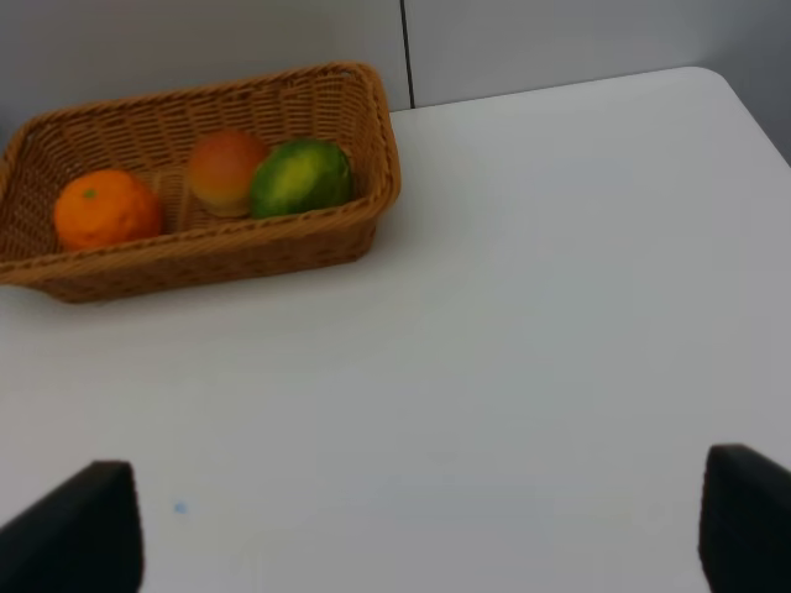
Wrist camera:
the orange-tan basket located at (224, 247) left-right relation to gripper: left
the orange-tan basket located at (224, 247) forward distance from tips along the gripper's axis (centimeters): 35.5
